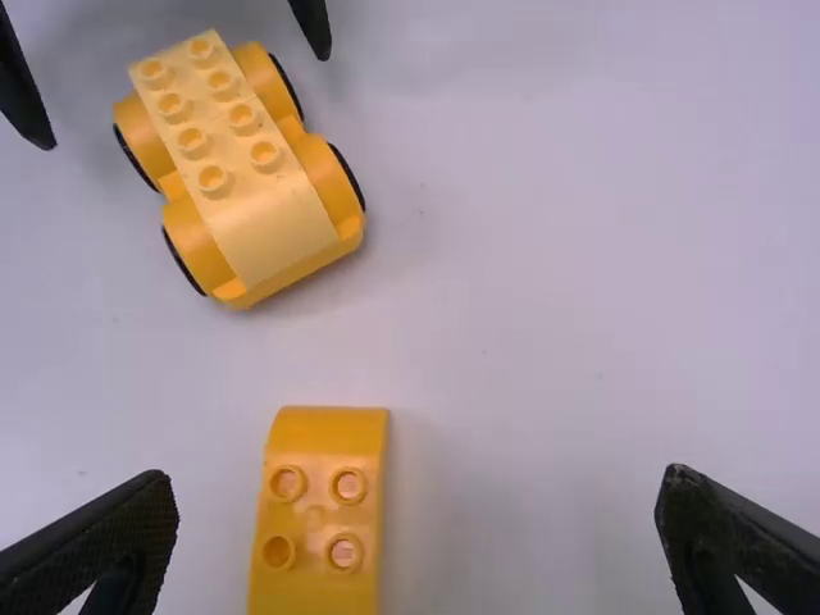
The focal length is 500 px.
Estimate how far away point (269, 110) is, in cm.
16.5
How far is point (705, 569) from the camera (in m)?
0.082
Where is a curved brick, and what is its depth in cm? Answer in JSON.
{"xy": [322, 514], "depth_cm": 12.5}
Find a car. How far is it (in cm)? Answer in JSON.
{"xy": [237, 173], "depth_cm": 14.5}
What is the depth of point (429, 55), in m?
0.211
